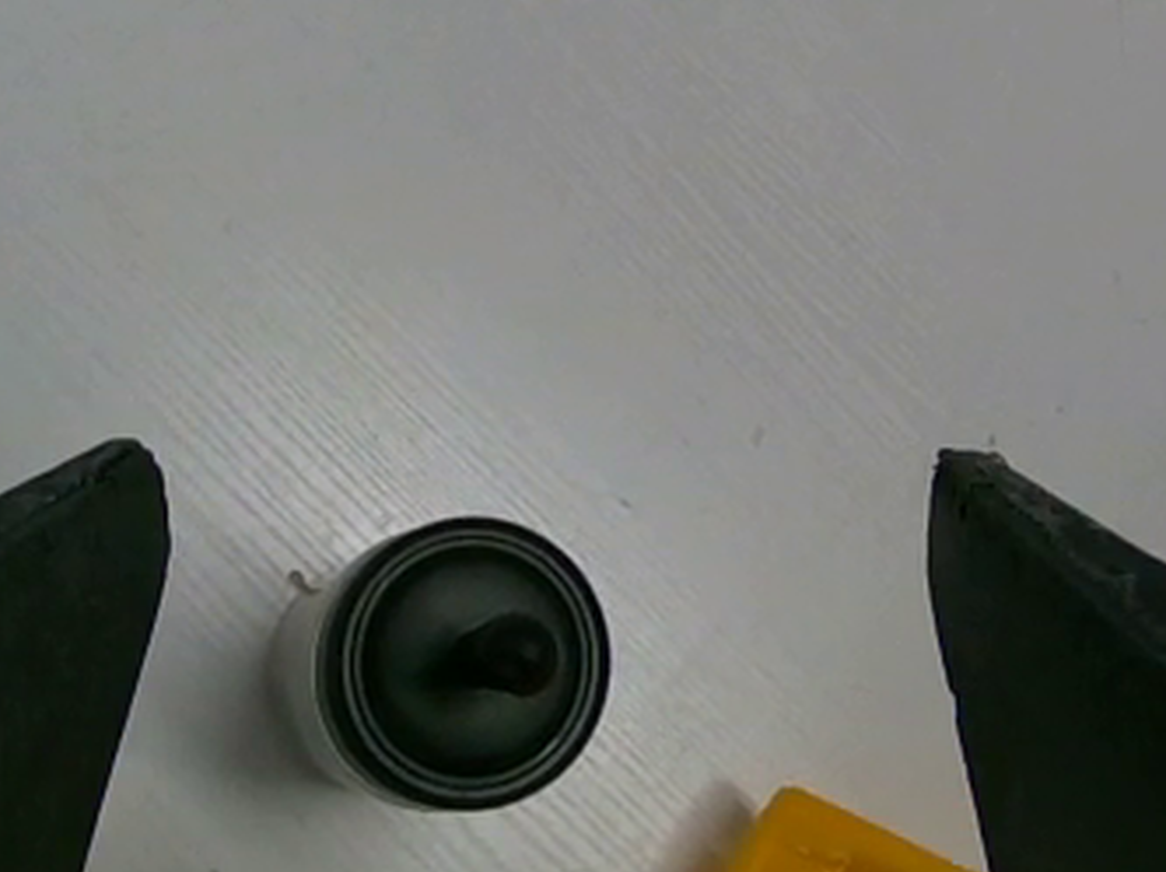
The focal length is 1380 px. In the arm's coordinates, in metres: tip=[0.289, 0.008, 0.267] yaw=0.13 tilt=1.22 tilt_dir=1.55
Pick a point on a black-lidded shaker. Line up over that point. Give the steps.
Black-lidded shaker: at (460, 663)
Spot straight below the gripper: (235, 644)
Offset right in the image ≈ 0.032 m
Offset up in the image ≈ -0.011 m
Image right, in the arm's axes = (cos(yaw), sin(yaw)) = (cos(0.13), sin(0.13)) = (0.992, 0.130)
Image up, in the arm's axes = (-sin(yaw), cos(yaw)) = (-0.130, 0.992)
Move = offset right × image right + offset up × image up = 0.032 × (0.992, 0.130) + (-0.011) × (-0.130, 0.992) = (0.033, -0.007) m
Target = tip + move = (0.289, 0.008) + (0.033, -0.007) = (0.322, 0.001) m
Length of the move = √(0.033² + (-0.007)²) = 0.034 m
Lined up before the move (within 0.02 m)? 0.034 ≥ 0.02, so no
